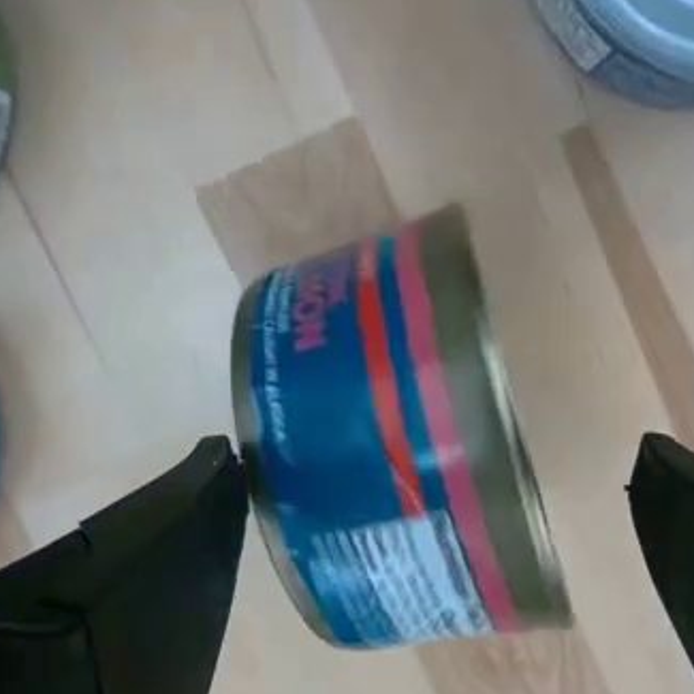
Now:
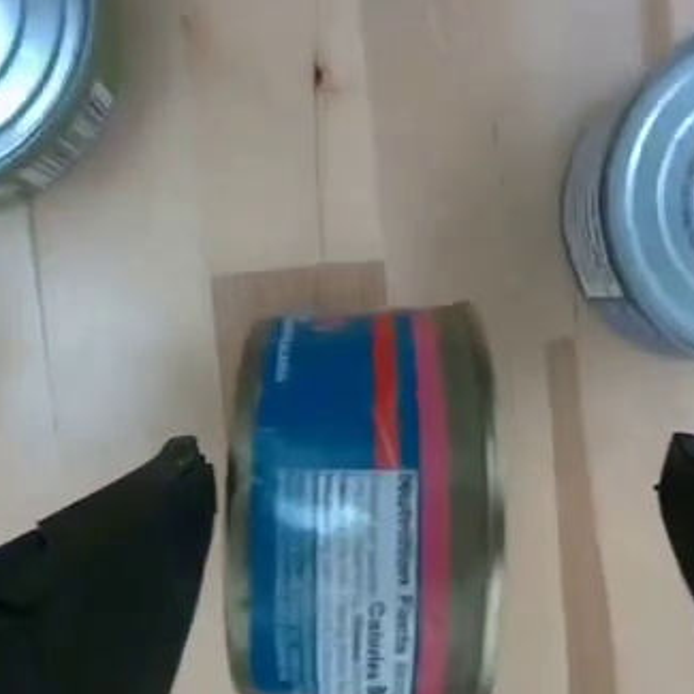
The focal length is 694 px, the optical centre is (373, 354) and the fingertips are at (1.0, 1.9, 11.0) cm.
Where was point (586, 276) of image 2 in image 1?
[572, 46]
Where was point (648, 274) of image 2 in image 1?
[636, 16]
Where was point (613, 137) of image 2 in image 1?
out of view
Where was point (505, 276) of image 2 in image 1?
[489, 81]
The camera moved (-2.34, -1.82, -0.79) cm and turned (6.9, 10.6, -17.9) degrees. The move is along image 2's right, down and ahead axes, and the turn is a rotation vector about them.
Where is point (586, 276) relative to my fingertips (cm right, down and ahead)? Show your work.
Match in image 1: (572, 46)
Lens distortion: small
With the camera's turn undone = (572, 46) rotated by (-6.9, -10.6, 17.9) degrees = (500, 201)
Shift in x = 500 - 586 = -86 px
Pixels from centre = 500 - 373 = 127 px
Depth = (focal length * move right - pixels from centre * move ahead) / shift = (694 * (-2.34) - 127 * (-0.79)) / (-86) = (-1623.96 - (-100.33)) / (-86) = -1523.63 / (-86) = 17.7 cm
Right of the camera = (x - centre x) * depth / focal length = (586 - 373) * 17.7 / 694 = 5.4 cm
Down from the camera = (y - centre y) * depth / focal length = (276 - 354) * 17.7 / 694 = -2.0 cm
Offset = (right, down, depth) - fingertips = (5.4, -2.0, 17.7) - (1.0, 1.9, 11.0) = (4.4, -3.9, 6.7) cm
Between the fingers? no
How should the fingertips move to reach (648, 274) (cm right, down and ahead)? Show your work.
Match in image 1: (636, 16)
Lens distortion: small
With the camera's turn undone = (636, 16) rotated by (-6.9, -10.6, 17.9) degrees = (560, 197)
Shift in x = 560 - 648 = -88 px
Pixels from centre = 560 - 373 = 187 px
Depth = (focal length * move right - pixels from centre * move ahead) / shift = (694 * (-2.34) - 187 * (-0.79)) / (-88) = (-1623.96 - (-147.73)) / (-88) = -1476.23 / (-88) = 16.8 cm
Right of the camera = (x - centre x) * depth / focal length = (648 - 373) * 16.8 / 694 = 6.7 cm
Down from the camera = (y - centre y) * depth / focal length = (274 - 354) * 16.8 / 694 = -1.9 cm
Offset = (right, down, depth) - fingertips = (6.7, -1.9, 16.8) - (1.0, 1.9, 11.0) = (5.7, -3.8, 5.8) cm
Between the fingers? no
